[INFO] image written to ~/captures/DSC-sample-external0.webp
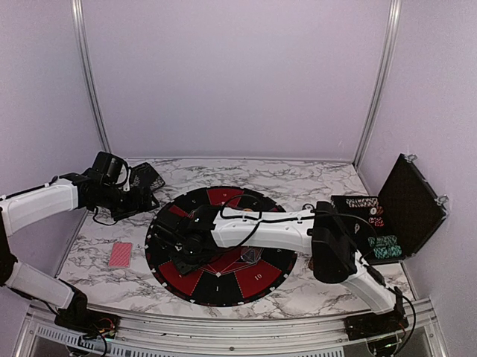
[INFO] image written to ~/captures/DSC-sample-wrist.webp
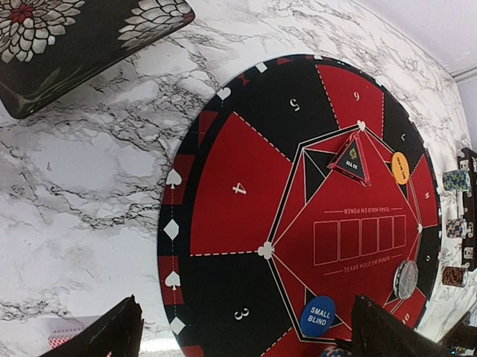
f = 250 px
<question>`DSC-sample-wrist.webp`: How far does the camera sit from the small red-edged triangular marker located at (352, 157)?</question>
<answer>28.0 centimeters</answer>
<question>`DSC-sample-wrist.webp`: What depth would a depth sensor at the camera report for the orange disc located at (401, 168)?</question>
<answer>32.6 centimeters</answer>
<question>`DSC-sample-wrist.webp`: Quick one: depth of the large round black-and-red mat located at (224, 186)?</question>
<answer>21.9 centimeters</answer>
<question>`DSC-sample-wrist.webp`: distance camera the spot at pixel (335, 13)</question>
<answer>33.4 centimeters</answer>
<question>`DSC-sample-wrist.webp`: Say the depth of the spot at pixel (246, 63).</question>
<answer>24.8 centimeters</answer>
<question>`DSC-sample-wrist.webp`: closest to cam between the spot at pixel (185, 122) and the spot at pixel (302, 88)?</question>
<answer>The spot at pixel (185, 122)</answer>
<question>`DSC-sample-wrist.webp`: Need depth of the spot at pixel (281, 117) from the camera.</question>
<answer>25.3 centimeters</answer>
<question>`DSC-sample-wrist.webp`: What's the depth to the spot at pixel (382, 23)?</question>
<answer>40.2 centimeters</answer>
